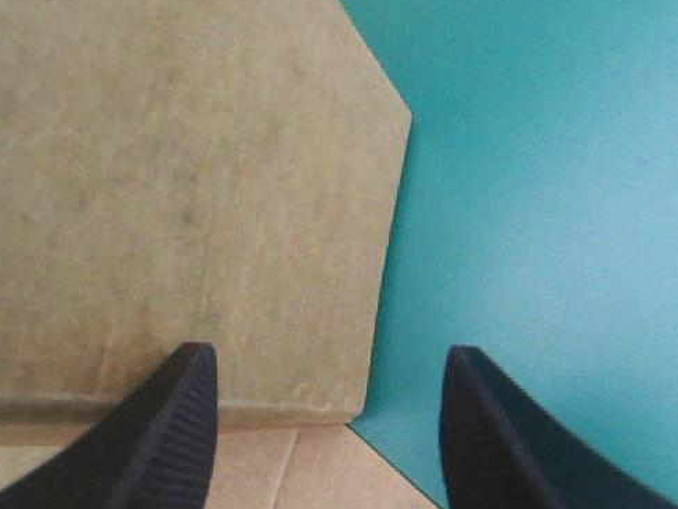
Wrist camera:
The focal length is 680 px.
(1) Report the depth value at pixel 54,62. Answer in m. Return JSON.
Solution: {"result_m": 0.093}
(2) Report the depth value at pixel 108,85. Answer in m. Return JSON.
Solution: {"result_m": 0.101}
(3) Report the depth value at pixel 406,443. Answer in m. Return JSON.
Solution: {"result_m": 0.195}
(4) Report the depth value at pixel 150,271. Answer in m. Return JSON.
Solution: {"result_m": 0.113}
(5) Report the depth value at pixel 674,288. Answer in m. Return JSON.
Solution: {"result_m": 0.177}
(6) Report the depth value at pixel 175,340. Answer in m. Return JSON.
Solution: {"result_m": 0.120}
